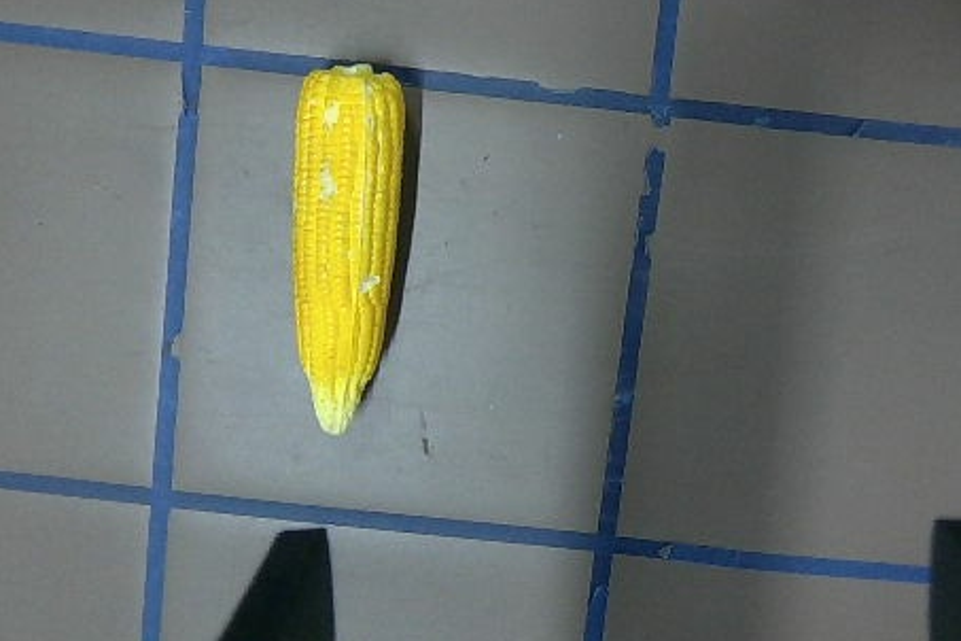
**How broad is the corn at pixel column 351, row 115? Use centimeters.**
4.8 cm

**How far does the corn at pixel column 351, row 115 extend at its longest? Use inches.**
7.4 in

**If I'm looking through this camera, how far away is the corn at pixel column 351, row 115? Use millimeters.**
461 mm

